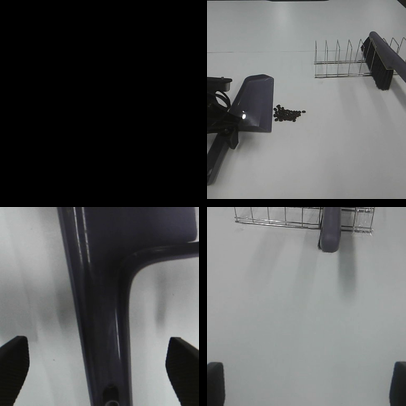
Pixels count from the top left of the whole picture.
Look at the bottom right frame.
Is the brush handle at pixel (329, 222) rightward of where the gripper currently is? yep
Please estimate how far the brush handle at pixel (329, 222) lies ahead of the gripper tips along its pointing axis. 29cm
